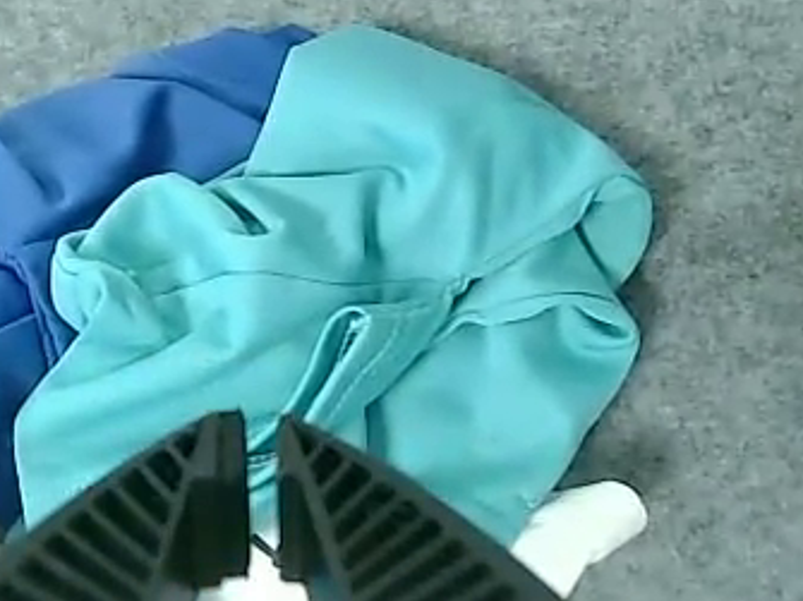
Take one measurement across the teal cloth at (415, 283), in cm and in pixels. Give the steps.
True size ~ 15.7 cm
Edges: (53, 269), (615, 292)
Size in pixels = sqrt((615 - 53)**2 + (292 - 269)**2) = 562 px
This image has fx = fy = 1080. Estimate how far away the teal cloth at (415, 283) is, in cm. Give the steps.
Distance = focal length * true size / size in pixels = 1080 * 15.7 / 562 = 30.2 cm
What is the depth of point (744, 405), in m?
0.311
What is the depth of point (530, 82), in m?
0.356
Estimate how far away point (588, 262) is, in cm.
31.0
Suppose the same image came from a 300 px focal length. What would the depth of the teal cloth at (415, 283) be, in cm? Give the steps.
Distance = focal length * true size / size in pixels = 300 * 15.7 / 562 = 8.4 cm
